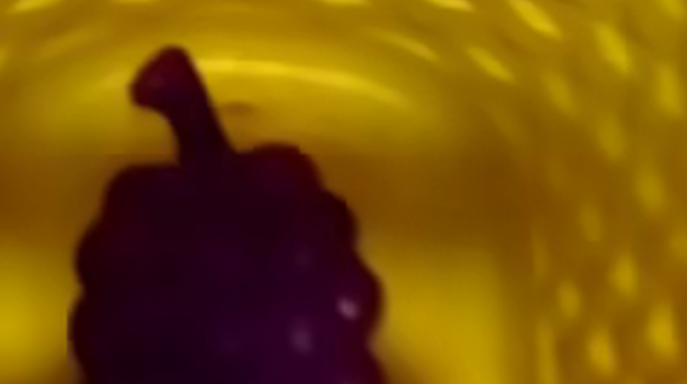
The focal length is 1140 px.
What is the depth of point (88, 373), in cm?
22.5
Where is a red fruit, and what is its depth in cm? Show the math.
Pixel: (228, 309)
Edges: (81, 372), (372, 354)
Size in the image = sqrt((372 - 81)**2 + (372 - 354)**2) = 292 px
Actual size ~ 5.8 cm
Depth = focal length * actual size / size in the image = 1140 * 5.8 / 292 = 22.6 cm
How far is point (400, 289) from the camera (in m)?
0.27
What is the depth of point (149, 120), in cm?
26.5
